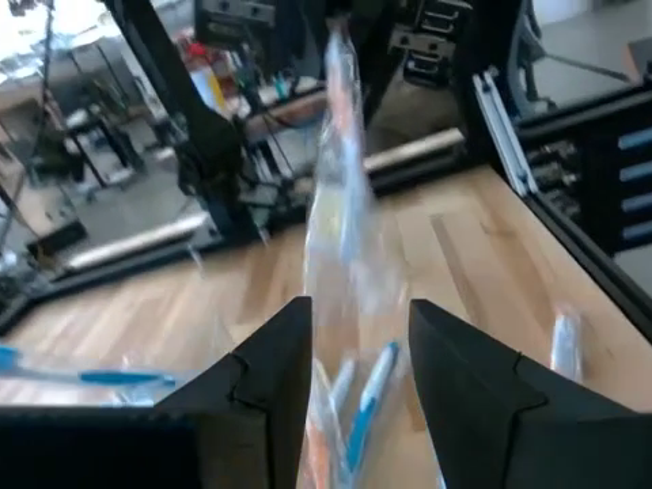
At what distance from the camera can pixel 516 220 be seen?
0.432 meters

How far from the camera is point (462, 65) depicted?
50.8cm

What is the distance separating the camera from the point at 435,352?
86mm

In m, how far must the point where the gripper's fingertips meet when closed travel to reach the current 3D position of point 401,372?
0.227

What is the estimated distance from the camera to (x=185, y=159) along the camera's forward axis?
0.587m

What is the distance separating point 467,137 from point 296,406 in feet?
1.727

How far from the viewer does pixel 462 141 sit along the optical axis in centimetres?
60.1

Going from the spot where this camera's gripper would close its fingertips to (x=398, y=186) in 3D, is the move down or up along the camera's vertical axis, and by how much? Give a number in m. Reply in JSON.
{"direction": "up", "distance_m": 0.096}

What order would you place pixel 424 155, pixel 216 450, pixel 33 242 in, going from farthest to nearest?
pixel 33 242 → pixel 424 155 → pixel 216 450

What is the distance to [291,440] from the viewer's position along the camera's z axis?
0.077 meters

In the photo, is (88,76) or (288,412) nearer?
(288,412)

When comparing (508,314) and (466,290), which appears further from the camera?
(466,290)

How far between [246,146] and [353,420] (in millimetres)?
440

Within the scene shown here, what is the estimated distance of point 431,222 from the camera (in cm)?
49.1

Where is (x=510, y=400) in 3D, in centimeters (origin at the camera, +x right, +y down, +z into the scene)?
(2.6, 2.2, 6.1)

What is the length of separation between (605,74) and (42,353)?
3469mm

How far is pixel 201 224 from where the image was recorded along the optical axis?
0.690m

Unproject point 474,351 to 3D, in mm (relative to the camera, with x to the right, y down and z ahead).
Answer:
(26, 18, 76)

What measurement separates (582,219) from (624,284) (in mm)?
307

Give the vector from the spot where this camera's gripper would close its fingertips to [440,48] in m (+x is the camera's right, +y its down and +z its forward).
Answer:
(0.072, -0.158, 0.200)

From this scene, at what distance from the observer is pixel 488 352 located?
0.247ft

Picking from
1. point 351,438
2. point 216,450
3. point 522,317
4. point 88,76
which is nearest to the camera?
point 216,450

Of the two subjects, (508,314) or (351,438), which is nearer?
(351,438)

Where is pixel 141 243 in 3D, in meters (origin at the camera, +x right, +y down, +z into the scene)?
(-0.309, -0.001, 0.732)

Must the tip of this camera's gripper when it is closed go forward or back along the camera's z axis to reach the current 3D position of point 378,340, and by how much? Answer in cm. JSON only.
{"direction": "forward", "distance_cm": 24.6}

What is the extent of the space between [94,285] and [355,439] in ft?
1.838
